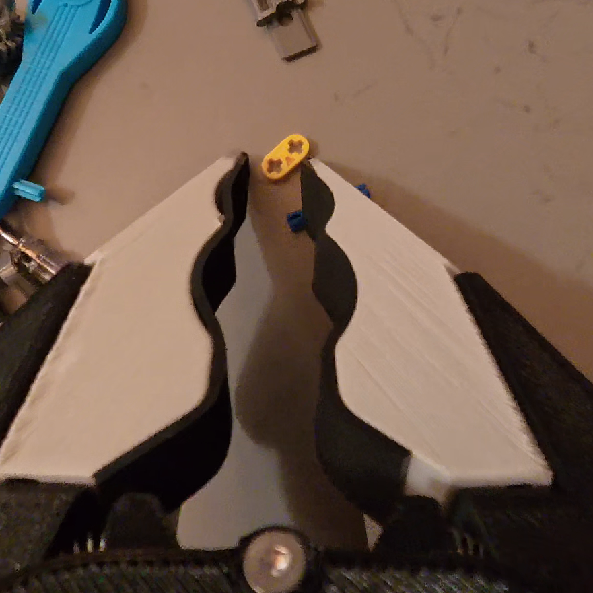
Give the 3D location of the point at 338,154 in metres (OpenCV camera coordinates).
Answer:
(0.012, -0.042, 0.153)

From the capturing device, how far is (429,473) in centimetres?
6.8

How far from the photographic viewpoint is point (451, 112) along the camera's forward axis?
154 millimetres

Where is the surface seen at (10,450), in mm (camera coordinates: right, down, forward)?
(-35, 18, 69)

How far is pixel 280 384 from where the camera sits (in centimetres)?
15.1

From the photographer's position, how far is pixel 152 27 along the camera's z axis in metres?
0.152

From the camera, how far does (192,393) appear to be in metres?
0.075

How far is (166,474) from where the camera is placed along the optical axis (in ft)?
0.232

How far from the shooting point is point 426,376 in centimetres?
7.9

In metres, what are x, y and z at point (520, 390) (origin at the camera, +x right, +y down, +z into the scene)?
(0.031, 0.012, 0.078)

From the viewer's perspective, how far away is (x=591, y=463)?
0.228 feet

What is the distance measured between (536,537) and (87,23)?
0.155 meters

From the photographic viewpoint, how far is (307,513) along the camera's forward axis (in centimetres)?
15.0
